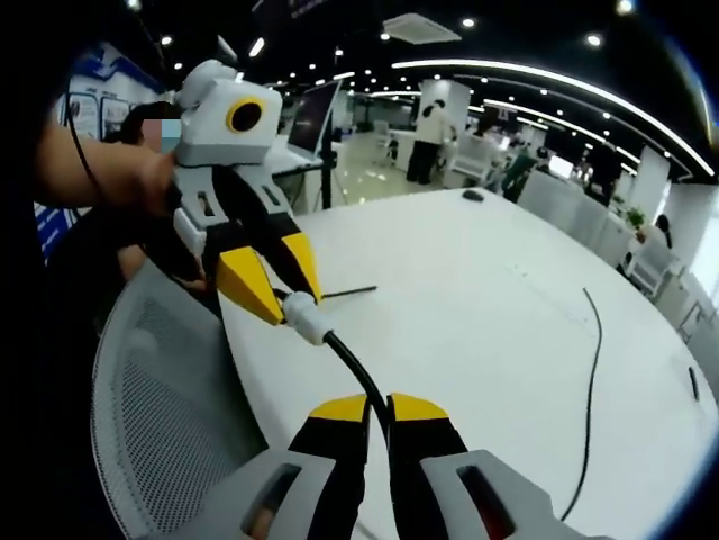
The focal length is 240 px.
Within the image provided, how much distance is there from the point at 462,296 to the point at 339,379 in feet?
0.878

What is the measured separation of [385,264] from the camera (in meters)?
0.476

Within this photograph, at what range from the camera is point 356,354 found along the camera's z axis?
0.309 meters

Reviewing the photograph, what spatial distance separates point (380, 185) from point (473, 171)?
1406 mm

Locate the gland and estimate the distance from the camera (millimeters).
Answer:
(306,313), 118 millimeters

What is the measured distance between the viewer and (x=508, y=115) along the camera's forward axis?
2441 mm

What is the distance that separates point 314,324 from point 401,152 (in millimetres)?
4520

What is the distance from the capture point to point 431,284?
0.439 meters

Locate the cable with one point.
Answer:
[356, 366]

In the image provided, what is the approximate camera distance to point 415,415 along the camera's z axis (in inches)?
3.17

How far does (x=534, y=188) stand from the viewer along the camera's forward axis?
2.938ft

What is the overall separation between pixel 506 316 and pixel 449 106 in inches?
241.41

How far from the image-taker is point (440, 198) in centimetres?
84.0

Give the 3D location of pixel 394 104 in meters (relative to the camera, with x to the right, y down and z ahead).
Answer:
(0.616, -4.406, 4.745)

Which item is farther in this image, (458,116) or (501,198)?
(458,116)

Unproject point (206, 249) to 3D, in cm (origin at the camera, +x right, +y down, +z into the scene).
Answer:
(-9.0, -1.7, 10.8)

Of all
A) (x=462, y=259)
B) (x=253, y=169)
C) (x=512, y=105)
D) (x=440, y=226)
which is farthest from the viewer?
(x=512, y=105)

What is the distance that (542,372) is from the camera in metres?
0.284

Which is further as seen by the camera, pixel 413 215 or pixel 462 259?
pixel 413 215
